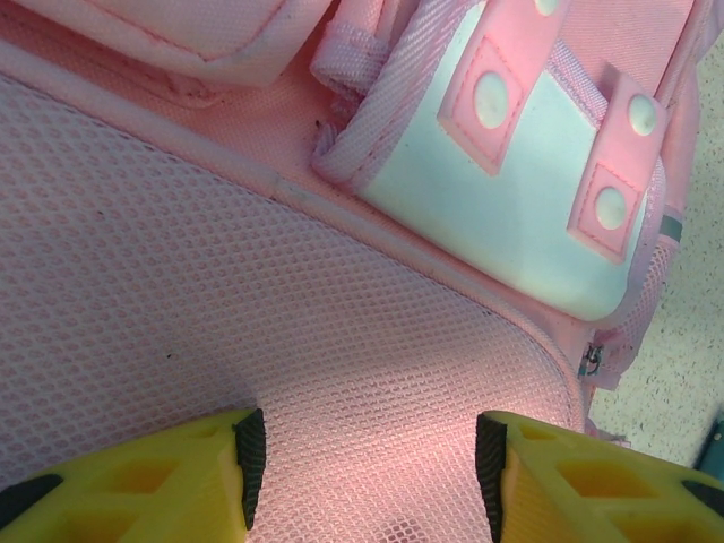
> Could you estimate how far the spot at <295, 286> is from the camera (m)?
0.095 m
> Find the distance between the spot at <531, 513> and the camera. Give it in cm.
6.4 cm
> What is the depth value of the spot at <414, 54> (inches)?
3.8 in
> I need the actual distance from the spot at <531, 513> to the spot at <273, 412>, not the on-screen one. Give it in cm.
5.3 cm
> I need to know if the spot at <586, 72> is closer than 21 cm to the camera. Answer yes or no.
Yes
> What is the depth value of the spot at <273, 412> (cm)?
9.3 cm
